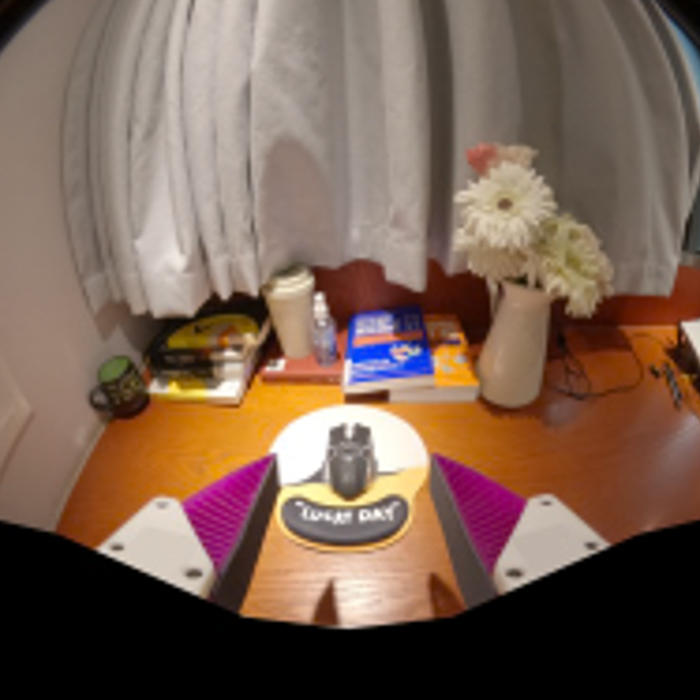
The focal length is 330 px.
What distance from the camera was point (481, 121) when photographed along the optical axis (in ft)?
1.150

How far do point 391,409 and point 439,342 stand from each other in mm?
163

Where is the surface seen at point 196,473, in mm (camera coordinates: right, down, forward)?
(-235, 194, 440)

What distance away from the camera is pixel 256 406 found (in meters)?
0.555

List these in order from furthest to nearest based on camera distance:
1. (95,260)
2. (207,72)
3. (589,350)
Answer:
1. (589,350)
2. (95,260)
3. (207,72)

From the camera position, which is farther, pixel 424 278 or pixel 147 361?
pixel 147 361

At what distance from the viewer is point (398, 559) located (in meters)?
0.331

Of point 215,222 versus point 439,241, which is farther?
point 439,241

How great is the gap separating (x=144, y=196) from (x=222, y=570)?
493 mm

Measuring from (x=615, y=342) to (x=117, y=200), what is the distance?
1.052 metres

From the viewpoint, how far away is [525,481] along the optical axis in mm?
389

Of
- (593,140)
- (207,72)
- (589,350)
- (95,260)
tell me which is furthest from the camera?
(589,350)

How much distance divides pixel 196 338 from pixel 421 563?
0.534m

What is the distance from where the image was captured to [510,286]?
16.02 inches

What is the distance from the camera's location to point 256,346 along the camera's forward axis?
603 mm

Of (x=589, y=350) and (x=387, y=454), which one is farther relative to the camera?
(x=589, y=350)

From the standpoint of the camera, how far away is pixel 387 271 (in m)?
0.494

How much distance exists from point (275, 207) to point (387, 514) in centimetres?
44.2

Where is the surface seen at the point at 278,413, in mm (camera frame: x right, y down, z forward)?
(-120, 108, 539)

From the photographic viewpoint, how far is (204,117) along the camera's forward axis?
1.046ft

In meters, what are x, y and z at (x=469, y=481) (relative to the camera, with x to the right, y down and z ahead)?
(0.050, 0.056, 0.124)

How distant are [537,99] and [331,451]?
0.691m

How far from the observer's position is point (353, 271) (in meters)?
0.629
